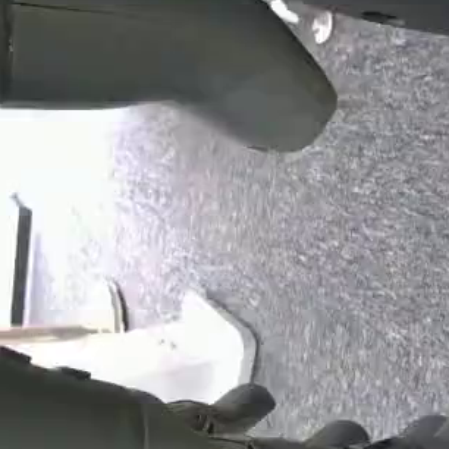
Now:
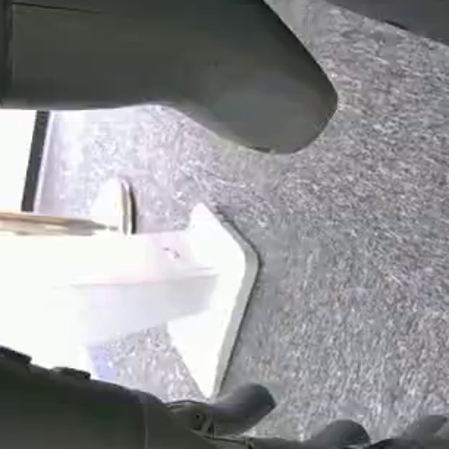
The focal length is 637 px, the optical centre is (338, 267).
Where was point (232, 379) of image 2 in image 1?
out of view
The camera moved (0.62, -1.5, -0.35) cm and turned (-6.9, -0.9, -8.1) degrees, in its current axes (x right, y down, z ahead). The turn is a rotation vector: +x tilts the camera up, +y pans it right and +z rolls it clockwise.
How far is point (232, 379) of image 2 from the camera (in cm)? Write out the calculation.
In image 1: out of view, so can't triangulate
Estimated depth ≈ 107.1 cm
